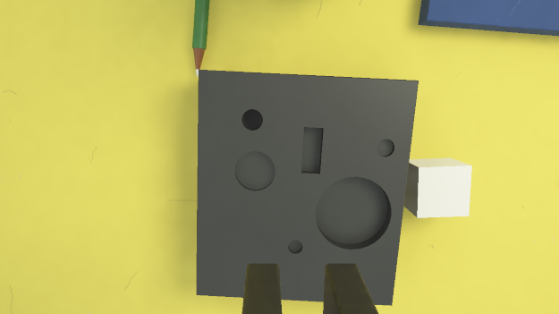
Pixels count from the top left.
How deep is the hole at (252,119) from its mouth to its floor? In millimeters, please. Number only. 20
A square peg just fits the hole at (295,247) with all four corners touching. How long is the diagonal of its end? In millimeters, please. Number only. 9
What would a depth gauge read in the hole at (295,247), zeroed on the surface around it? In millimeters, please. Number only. 4
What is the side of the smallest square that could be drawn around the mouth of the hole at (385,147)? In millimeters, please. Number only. 10
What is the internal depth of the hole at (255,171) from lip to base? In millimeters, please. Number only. 3
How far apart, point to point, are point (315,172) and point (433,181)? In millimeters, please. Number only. 72
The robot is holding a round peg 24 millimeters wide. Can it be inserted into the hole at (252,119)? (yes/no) no
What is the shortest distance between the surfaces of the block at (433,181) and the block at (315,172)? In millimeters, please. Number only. 9
